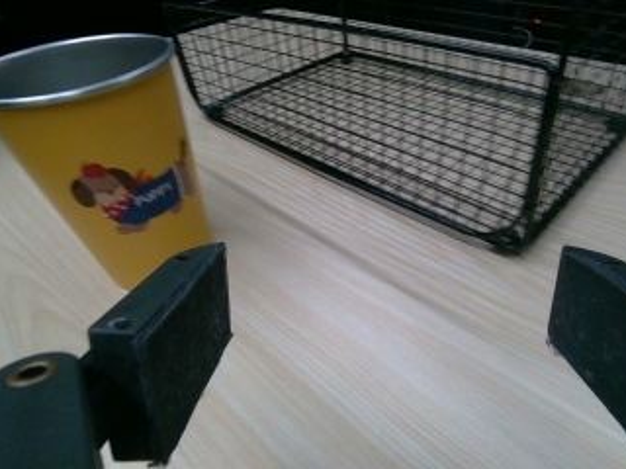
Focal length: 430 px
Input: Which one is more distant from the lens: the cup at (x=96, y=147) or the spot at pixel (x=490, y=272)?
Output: the spot at pixel (x=490, y=272)
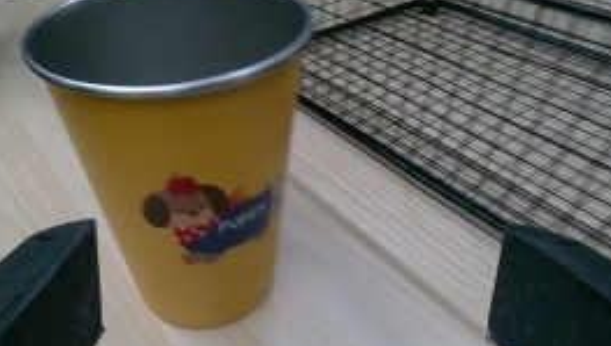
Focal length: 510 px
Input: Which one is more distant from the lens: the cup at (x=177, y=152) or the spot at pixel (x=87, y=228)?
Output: the cup at (x=177, y=152)
